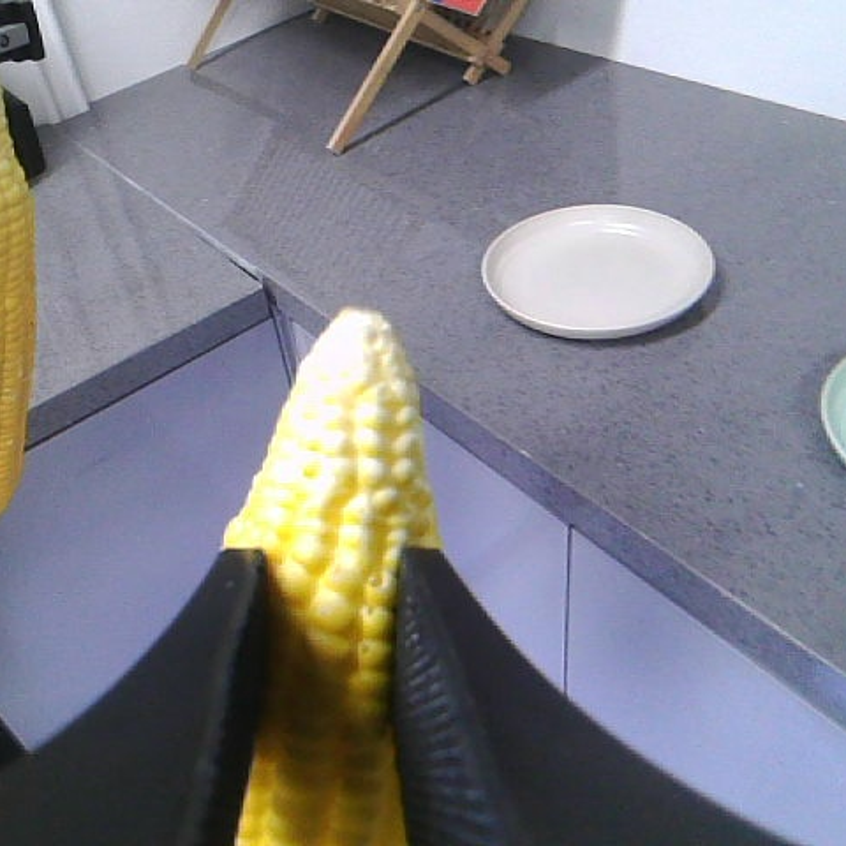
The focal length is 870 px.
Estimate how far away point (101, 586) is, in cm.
103.1
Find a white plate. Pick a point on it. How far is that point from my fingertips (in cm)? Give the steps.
Where the fingertips would meet: pixel (336, 614), depth ≈ 12.0 cm
White plate: pixel (600, 268), depth ≈ 82.8 cm
Forward = object depth - fingertip depth = 82.8 - 12.0 = 70.8 cm
Right of the fingertips ≈ 25.0 cm
Down from the fingertips ≈ -15.2 cm
Total distance = √(forward² + right² + down²) = √(70.8² + 25.0² + (-15.2)²) = 76.6 cm
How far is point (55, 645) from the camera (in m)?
1.04
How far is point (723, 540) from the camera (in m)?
0.59
